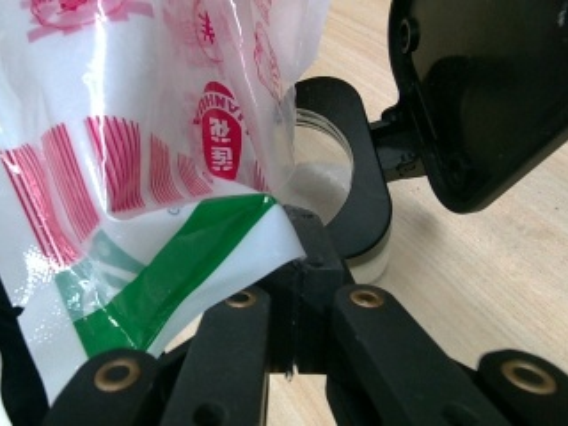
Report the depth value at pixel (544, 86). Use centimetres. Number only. 7.2
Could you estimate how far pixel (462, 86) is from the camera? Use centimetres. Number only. 10.1
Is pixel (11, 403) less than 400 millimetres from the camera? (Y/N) Y
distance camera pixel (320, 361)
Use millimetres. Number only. 81
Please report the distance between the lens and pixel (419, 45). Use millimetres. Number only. 121
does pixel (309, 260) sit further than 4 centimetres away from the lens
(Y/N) Y
